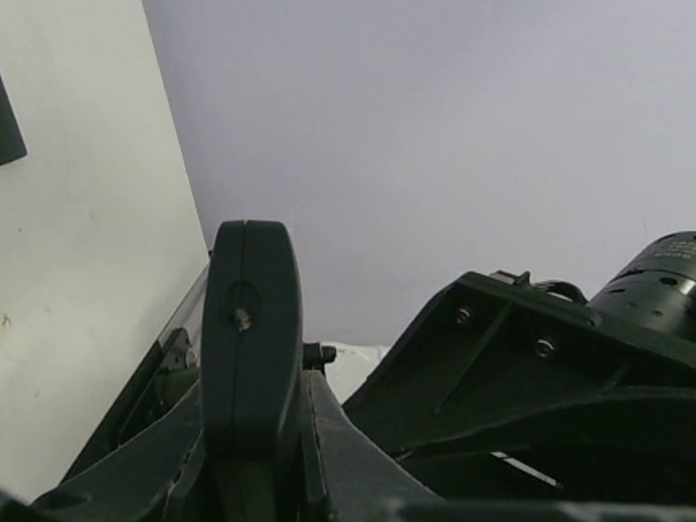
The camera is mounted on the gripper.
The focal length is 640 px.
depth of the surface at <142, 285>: 553 mm.
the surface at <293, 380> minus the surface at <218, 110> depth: -658 mm.
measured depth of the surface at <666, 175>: 760 mm.
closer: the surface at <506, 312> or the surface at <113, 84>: The surface at <506, 312>.
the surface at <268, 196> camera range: 772 mm.
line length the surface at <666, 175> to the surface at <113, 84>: 606 mm.
